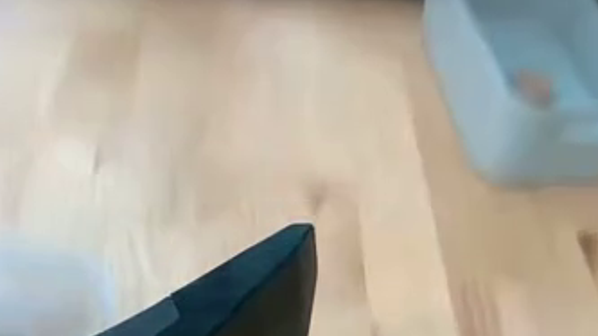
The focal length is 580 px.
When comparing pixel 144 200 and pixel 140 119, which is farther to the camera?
pixel 140 119

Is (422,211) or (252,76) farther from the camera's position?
(252,76)

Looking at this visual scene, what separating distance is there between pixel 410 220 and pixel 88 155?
0.196 metres

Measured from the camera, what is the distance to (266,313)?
85 mm

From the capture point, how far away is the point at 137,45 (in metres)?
0.439

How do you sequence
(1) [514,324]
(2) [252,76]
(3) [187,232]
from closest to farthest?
(1) [514,324]
(3) [187,232]
(2) [252,76]

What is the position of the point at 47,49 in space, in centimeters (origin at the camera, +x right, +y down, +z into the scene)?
(-16.7, -8.1, 43.1)

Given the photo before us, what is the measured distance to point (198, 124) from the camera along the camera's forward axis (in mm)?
394

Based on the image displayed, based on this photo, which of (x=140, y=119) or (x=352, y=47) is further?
(x=352, y=47)

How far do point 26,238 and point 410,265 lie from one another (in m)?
0.206

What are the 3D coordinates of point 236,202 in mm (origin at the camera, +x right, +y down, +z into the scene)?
(-35, 20, 356)

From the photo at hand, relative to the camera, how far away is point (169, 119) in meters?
0.396

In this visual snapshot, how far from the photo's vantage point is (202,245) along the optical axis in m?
0.336

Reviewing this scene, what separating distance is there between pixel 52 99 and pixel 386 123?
0.215 metres

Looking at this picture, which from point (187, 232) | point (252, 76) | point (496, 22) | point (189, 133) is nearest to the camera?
point (187, 232)

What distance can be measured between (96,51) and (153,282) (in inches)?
7.51

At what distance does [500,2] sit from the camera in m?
0.473

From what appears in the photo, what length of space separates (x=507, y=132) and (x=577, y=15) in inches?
7.26

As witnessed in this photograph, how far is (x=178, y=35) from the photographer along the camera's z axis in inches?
17.69

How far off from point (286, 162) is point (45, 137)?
0.143 meters

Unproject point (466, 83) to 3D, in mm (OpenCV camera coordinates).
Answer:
(109, -55, 368)

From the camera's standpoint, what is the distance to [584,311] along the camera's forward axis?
31.7cm

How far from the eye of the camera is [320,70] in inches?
17.16
